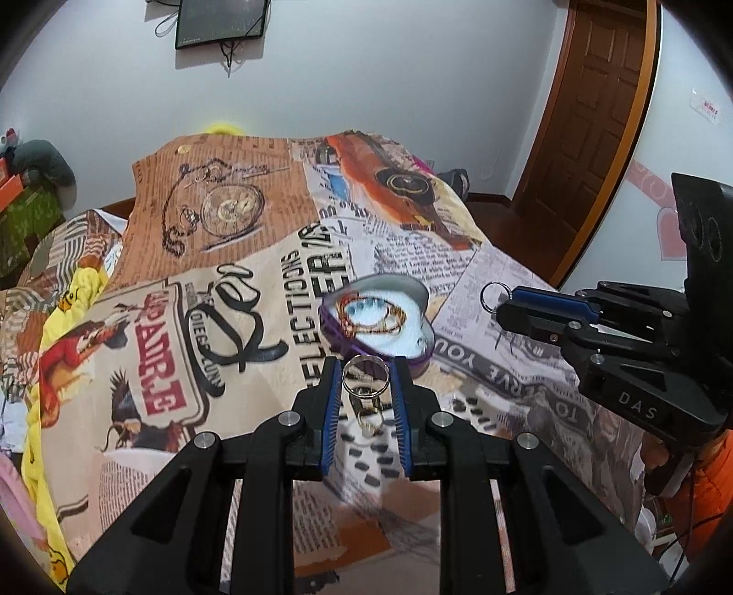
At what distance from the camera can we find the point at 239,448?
0.07m

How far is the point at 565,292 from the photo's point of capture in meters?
1.13

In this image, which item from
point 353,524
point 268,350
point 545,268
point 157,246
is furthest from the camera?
point 545,268

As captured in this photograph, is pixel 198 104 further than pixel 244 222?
Yes

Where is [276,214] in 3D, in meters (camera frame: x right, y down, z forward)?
(-0.164, -0.145, 0.475)

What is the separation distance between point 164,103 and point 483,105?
1830 millimetres

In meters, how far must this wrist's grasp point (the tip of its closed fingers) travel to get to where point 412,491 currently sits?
0.10

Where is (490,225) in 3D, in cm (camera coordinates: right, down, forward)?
(85.8, -48.1, 178.8)

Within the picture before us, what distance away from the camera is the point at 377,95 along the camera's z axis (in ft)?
3.98

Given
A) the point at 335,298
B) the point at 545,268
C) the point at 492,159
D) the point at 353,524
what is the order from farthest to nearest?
1. the point at 492,159
2. the point at 545,268
3. the point at 335,298
4. the point at 353,524

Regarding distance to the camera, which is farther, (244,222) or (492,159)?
(492,159)

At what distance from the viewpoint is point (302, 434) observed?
0.07 meters

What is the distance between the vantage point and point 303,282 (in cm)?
28.1

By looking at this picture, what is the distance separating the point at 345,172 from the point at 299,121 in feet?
2.67

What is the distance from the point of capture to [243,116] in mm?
1055

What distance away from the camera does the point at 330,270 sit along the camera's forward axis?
0.30m

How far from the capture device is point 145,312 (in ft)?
0.75

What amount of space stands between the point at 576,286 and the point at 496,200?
126.0 centimetres

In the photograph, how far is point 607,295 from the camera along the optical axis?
0.13 metres

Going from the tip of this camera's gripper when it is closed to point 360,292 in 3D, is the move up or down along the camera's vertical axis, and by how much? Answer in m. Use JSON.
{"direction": "up", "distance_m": 0.037}

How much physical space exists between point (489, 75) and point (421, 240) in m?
1.72

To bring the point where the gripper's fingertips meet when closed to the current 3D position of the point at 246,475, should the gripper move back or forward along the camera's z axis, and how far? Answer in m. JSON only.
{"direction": "back", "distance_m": 0.077}

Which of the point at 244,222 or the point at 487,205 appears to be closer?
the point at 244,222

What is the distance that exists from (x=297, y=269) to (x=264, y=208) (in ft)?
0.85

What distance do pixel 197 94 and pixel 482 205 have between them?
203.3 centimetres

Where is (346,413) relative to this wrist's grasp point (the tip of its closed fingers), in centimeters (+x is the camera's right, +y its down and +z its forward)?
(-1.5, 5.0, 6.0)

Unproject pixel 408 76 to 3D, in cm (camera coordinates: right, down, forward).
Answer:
(22.2, -117.3, 116.6)
